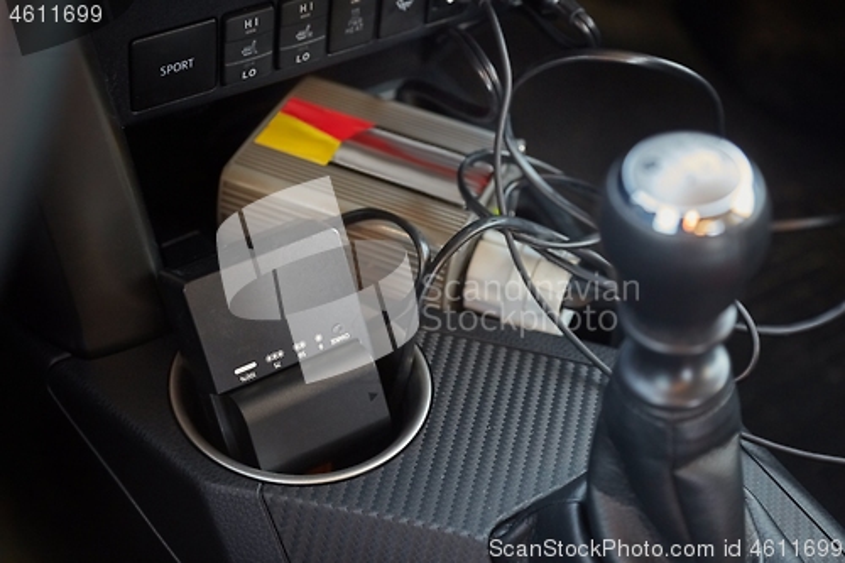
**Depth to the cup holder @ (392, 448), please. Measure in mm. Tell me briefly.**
The depth is 535 millimetres.

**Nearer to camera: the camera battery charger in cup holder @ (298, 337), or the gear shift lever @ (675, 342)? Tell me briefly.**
I'd say the gear shift lever.

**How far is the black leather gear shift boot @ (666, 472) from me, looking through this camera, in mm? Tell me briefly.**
I'd estimate 442 millimetres.

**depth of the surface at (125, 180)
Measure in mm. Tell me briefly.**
It's about 547 millimetres away.

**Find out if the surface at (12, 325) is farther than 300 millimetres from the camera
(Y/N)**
Y

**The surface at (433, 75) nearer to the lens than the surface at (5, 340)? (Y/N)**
N

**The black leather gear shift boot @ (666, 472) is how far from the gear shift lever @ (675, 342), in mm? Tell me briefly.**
It's about 48 millimetres.

